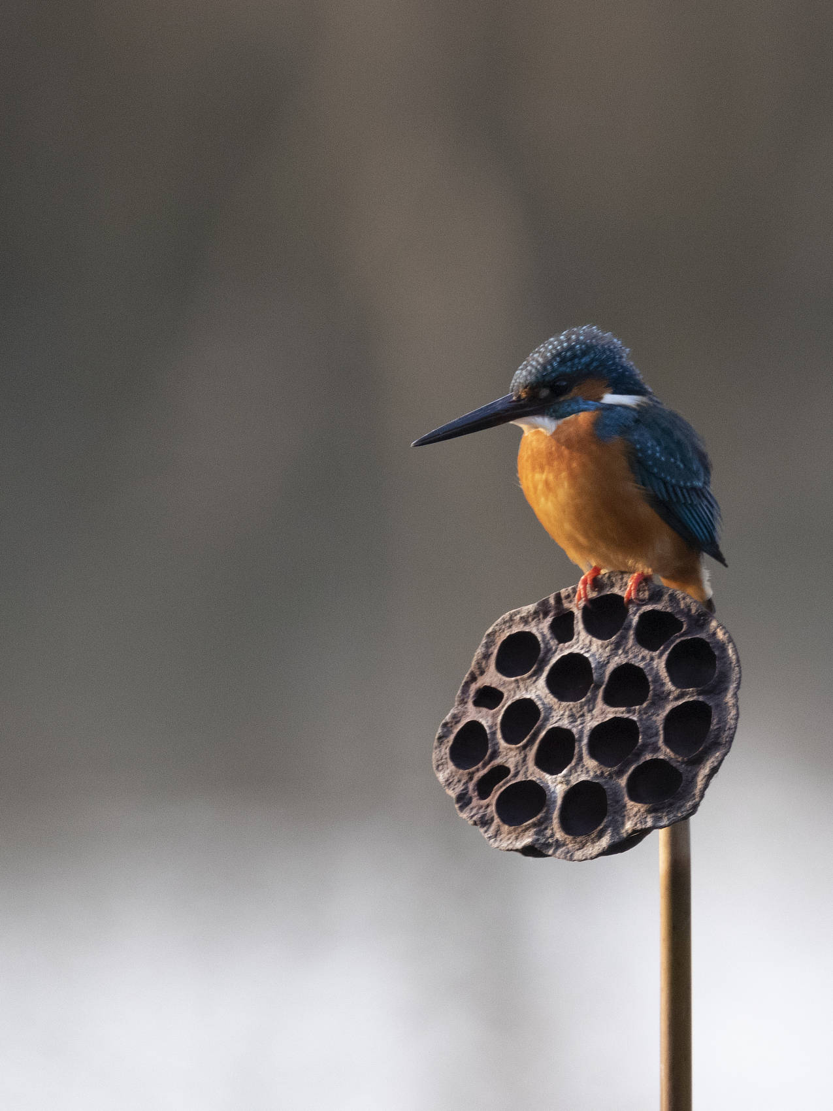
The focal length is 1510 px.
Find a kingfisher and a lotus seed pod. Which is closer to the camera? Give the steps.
Kingfisher: at (607, 464), depth ~ 50.5 cm
Lotus seed pod: at (590, 720), depth ~ 45.9 cm
Compare the depths: 45.9 < 50.5
Answer: lotus seed pod
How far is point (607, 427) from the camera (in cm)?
51.0
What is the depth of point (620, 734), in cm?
45.7
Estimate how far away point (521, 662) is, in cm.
48.7
